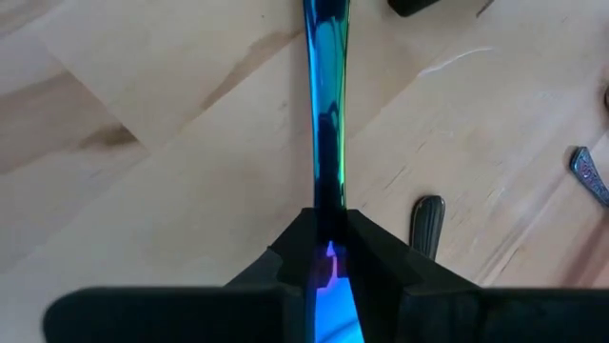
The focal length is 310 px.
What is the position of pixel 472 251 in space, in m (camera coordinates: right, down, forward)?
(0.097, 0.046, 0.176)

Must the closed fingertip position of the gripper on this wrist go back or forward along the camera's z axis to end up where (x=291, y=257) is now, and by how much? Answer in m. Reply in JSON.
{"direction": "back", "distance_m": 0.040}

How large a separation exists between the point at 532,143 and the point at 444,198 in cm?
7.8

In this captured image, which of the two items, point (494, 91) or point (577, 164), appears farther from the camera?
point (577, 164)

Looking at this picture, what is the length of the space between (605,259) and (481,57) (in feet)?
0.740

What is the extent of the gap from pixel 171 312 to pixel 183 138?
0.076m

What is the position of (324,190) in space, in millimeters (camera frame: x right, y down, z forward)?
(8, 7, 107)

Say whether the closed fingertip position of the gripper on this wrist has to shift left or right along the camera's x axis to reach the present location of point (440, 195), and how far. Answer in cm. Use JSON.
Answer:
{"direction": "right", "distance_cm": 5.9}

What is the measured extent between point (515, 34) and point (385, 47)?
0.090m

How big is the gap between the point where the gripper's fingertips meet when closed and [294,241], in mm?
34

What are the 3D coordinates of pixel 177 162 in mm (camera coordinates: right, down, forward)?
(-41, -3, 101)

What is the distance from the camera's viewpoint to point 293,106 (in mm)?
116

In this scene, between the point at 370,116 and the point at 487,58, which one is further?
the point at 487,58

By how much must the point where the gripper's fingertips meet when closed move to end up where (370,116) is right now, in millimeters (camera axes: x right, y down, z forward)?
(18, -42, 23)

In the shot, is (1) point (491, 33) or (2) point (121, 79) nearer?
(2) point (121, 79)

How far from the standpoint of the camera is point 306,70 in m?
0.117

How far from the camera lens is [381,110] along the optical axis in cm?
13.4

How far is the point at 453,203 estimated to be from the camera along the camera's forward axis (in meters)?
0.163

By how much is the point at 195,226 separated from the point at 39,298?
0.156ft

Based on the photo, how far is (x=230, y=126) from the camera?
0.107 meters

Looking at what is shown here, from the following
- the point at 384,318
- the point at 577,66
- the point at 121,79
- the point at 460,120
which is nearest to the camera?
the point at 384,318

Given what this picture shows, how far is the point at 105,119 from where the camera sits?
0.091 m

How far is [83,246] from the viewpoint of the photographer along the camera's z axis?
9.3 centimetres

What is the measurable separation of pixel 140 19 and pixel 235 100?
3.6 cm

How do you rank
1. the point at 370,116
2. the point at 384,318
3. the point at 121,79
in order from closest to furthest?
the point at 384,318 → the point at 121,79 → the point at 370,116

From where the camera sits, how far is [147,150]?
97 millimetres

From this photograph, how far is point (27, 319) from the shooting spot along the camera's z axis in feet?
0.296
